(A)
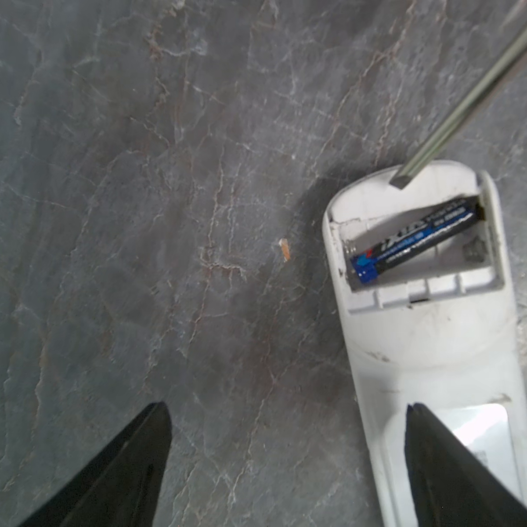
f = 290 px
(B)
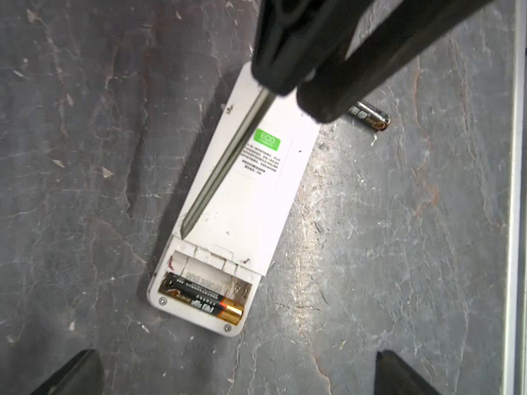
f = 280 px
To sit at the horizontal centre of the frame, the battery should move right.
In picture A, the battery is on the right.
